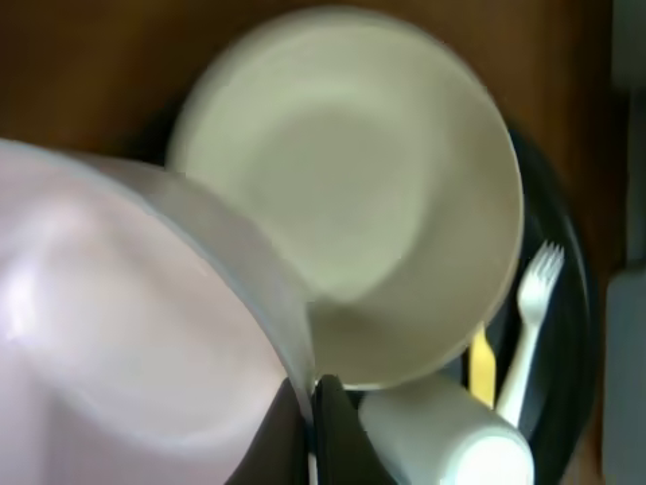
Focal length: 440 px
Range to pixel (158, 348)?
13.8 centimeters

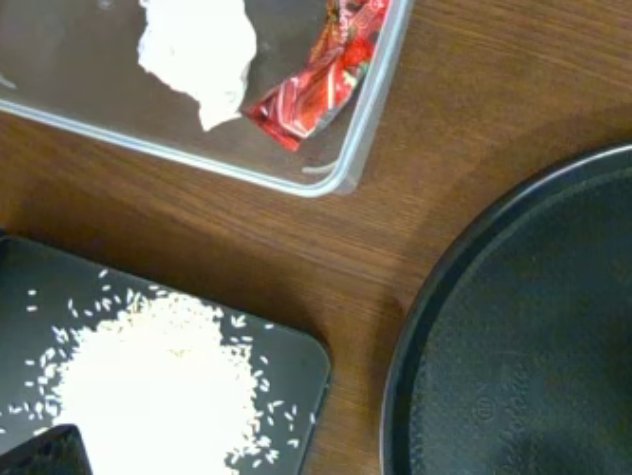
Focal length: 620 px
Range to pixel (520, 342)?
36.4 centimeters

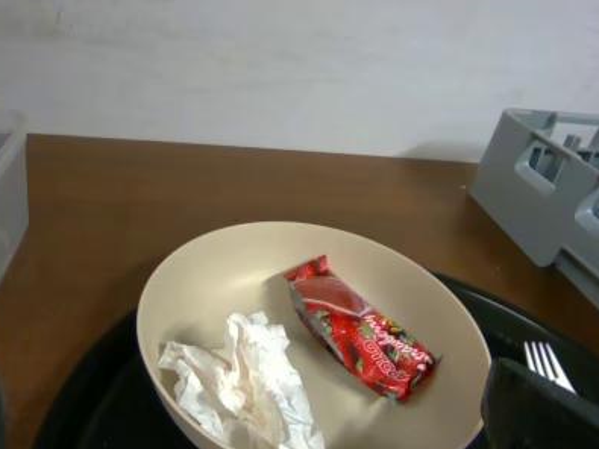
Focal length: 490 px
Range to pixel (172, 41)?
53.2 centimeters

